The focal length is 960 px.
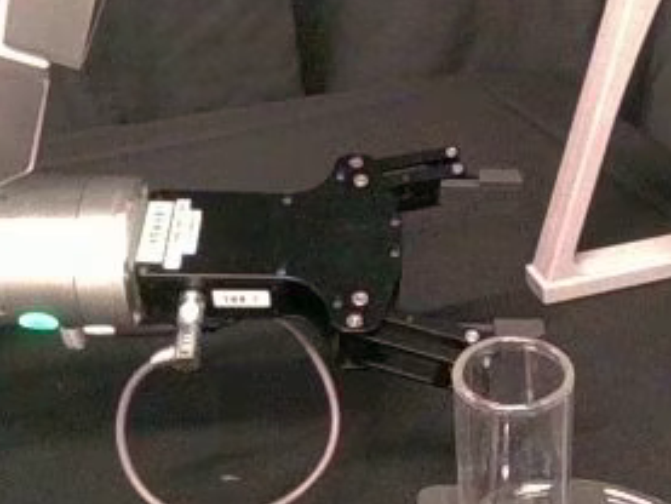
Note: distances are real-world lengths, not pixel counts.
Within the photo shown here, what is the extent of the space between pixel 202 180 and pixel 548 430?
57.7cm

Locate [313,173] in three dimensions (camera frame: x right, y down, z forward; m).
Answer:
(-0.014, -0.056, 0.685)

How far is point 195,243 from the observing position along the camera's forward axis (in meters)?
0.36

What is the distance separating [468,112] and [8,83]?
514 millimetres

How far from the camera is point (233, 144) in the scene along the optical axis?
736mm

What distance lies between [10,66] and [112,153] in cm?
46.5

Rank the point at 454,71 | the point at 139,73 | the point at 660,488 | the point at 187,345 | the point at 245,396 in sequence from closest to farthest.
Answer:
the point at 187,345 → the point at 660,488 → the point at 245,396 → the point at 139,73 → the point at 454,71

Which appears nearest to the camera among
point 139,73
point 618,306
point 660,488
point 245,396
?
point 660,488

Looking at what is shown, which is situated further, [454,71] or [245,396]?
[454,71]

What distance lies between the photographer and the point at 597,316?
0.50 metres

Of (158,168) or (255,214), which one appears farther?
(158,168)

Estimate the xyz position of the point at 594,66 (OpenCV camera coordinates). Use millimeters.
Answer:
(131, -93, 467)

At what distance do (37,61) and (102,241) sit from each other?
0.09 metres

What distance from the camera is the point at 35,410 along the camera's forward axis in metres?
0.47

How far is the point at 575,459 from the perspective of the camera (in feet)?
1.38

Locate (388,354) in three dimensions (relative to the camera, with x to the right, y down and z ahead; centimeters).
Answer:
(2.0, 3.7, 34.9)

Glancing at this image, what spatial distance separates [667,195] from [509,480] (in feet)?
1.69

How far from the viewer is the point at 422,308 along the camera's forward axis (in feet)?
1.74

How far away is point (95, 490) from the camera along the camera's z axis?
424 millimetres

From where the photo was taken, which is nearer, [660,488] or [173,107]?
[660,488]

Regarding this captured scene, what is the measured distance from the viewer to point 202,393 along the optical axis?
473 mm

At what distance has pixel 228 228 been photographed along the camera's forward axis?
1.202 feet

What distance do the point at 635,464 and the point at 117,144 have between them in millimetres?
488
